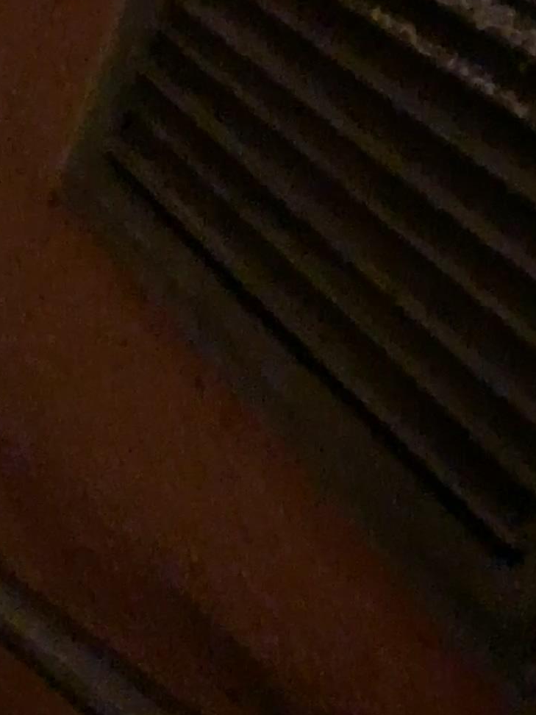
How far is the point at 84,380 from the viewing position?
0.90 metres

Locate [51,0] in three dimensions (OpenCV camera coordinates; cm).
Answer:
(-17, -29, 92)

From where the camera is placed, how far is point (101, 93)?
0.86m

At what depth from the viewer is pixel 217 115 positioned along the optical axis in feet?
2.49

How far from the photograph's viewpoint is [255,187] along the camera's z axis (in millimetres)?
733

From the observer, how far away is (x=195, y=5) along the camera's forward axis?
772 mm

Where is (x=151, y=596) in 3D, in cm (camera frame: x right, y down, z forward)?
(-8, 17, 86)

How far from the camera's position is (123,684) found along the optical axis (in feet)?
2.42

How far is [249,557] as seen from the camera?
78 centimetres

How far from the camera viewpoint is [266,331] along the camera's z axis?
74 centimetres

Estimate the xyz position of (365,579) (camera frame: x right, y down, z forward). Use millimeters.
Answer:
(56, 128, 709)

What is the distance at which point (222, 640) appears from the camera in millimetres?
793
